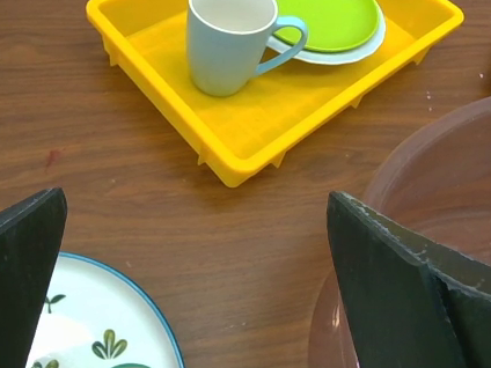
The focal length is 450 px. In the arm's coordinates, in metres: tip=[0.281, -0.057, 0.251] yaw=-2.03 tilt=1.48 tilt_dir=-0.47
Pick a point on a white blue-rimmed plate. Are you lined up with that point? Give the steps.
White blue-rimmed plate: at (104, 344)
Going straight down, the gripper lands at: (170, 330)
Error right in the image: about -0.043 m
Error up in the image: about -0.008 m
Image right, in the arm's axes = (cos(yaw), sin(yaw)) = (cos(-2.03), sin(-2.03)) = (-0.443, -0.896)
Image up, in the arm's axes = (-sin(yaw), cos(yaw)) = (0.896, -0.443)
Move = error right * image right + error up * image up = -0.043 * (-0.443, -0.896) + (-0.008) * (0.896, -0.443) = (0.012, 0.042) m
Goal = tip + move = (0.281, -0.057) + (0.012, 0.042) = (0.293, -0.015) m
Length of the move = sqrt(0.012^2 + 0.042^2) = 0.044 m
Lined up (within 0.02 m)? 0.044 >= 0.02, so no
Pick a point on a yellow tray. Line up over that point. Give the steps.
Yellow tray: at (243, 132)
Going straight down, the gripper lands at: (170, 330)
Error right in the image: about 0.066 m
Error up in the image: about 0.201 m
Image right, in the arm's axes = (cos(yaw), sin(yaw)) = (cos(-2.03), sin(-2.03)) = (-0.443, -0.896)
Image up, in the arm's axes = (-sin(yaw), cos(yaw)) = (0.896, -0.443)
Move = error right * image right + error up * image up = 0.066 * (-0.443, -0.896) + 0.201 * (0.896, -0.443) = (0.151, -0.148) m
Goal = tip + move = (0.281, -0.057) + (0.151, -0.148) = (0.432, -0.205) m
Length of the move = sqrt(0.151^2 + (-0.148)^2) = 0.211 m
Lined up already (within 0.02 m)? 0.211 >= 0.02, so no
